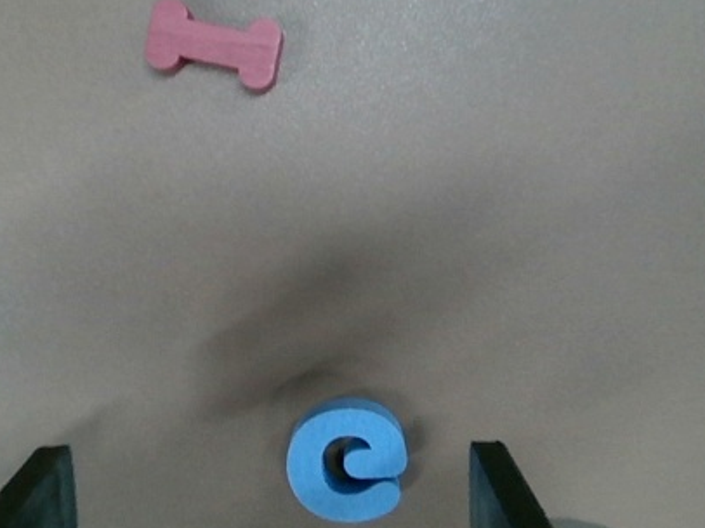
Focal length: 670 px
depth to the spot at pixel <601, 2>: 0.168 m
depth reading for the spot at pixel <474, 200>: 0.176 m
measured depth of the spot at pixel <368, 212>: 0.175 m
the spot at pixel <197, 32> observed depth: 0.157 m
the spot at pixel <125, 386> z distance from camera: 0.179 m
